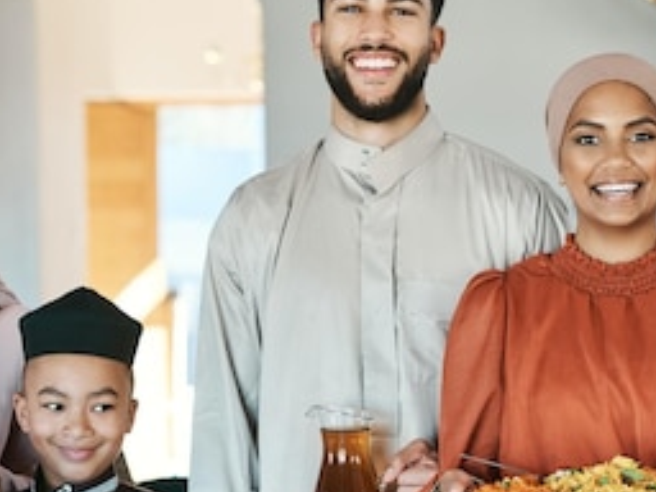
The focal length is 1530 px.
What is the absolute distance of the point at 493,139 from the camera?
5203mm

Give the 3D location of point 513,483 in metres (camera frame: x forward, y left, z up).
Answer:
(1.75, -0.21, -0.27)

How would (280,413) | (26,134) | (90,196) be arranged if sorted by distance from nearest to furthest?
(280,413) < (26,134) < (90,196)

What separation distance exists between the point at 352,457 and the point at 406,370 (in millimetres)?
208

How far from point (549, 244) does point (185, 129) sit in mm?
8620

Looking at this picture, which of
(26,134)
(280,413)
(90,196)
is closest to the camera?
(280,413)

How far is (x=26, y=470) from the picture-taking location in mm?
2445

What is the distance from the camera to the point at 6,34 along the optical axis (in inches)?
262

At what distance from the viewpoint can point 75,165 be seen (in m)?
7.54

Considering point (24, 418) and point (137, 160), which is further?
point (137, 160)

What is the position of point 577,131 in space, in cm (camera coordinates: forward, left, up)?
(193, -32, 15)

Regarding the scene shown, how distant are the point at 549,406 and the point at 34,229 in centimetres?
517

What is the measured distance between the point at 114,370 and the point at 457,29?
325cm

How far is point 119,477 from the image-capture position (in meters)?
2.26

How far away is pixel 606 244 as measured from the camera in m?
1.94

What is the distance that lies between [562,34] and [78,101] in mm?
3341

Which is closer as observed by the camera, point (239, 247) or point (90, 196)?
point (239, 247)

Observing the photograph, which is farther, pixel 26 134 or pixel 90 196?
pixel 90 196

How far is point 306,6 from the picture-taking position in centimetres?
523

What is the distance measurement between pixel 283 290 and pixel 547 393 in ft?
1.36

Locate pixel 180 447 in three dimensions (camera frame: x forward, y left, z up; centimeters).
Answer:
(908, 86, -118)

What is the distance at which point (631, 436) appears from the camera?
186 cm

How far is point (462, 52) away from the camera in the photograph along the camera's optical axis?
522cm
